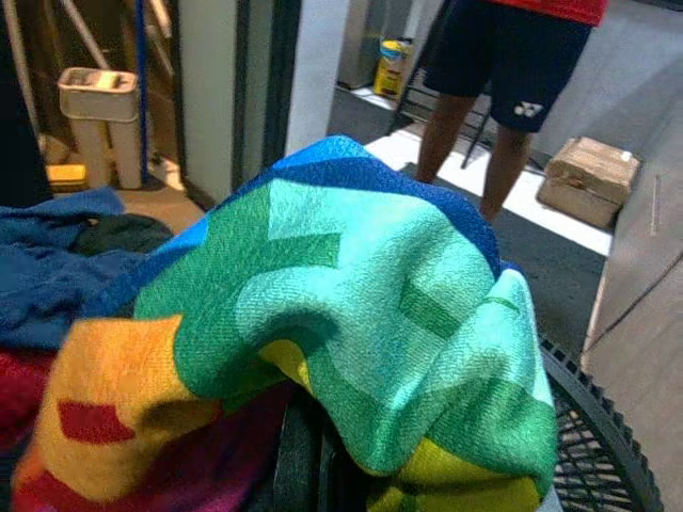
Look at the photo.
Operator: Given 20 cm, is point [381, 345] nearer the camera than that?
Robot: yep
